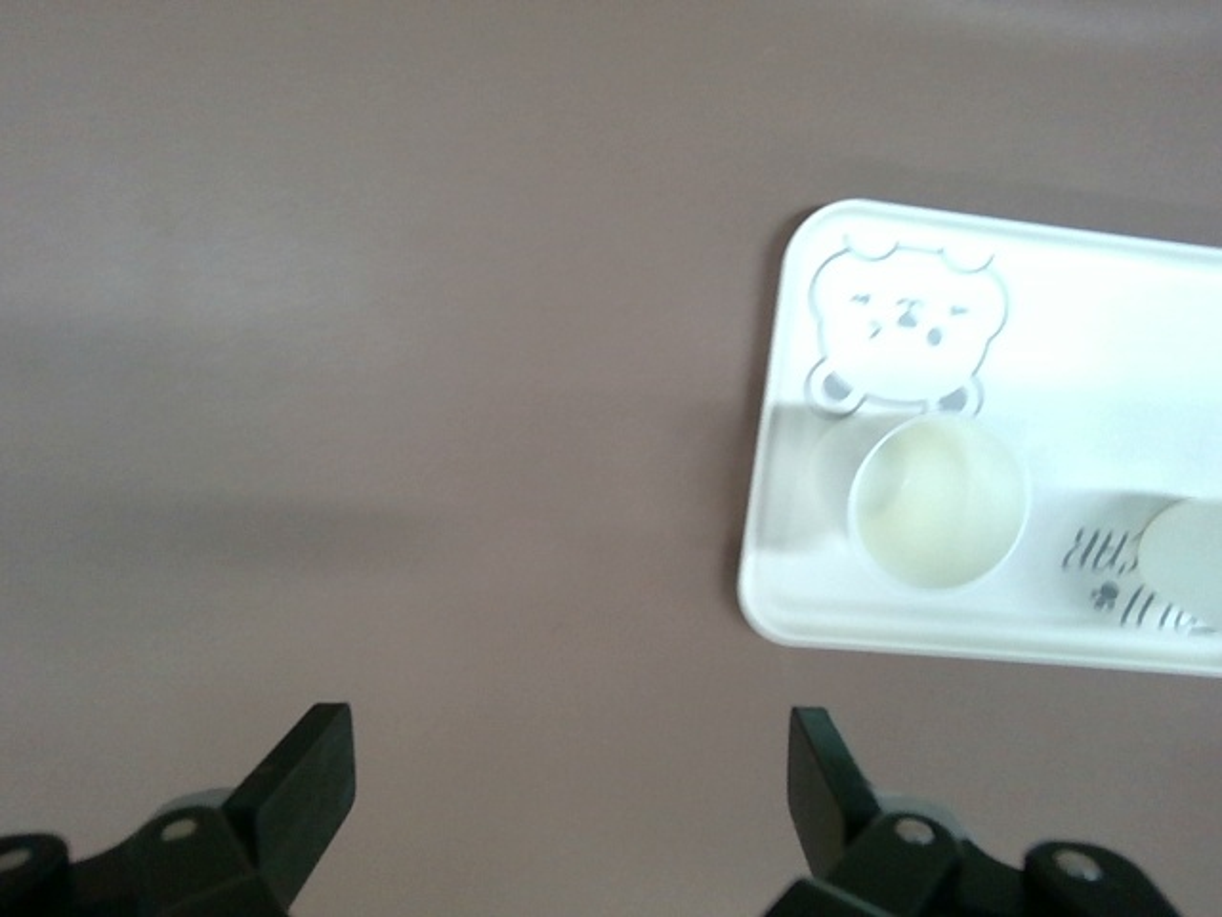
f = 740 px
- the cup located at 936,501 real width: 0.090 metres
